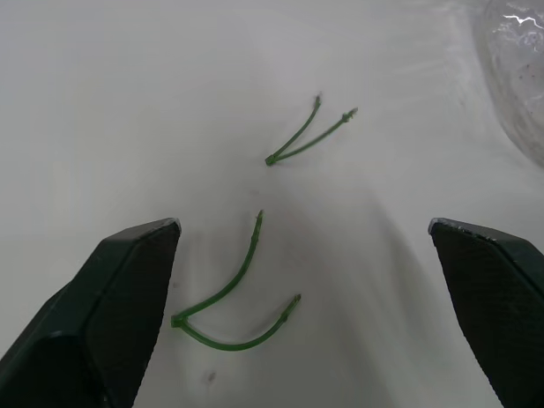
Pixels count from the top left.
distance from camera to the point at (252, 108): 15.7 cm
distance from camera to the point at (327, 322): 12.6 cm
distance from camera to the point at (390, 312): 13.4 cm
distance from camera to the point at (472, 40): 23.6 cm
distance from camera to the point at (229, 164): 14.2 cm
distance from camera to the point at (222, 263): 12.4 cm
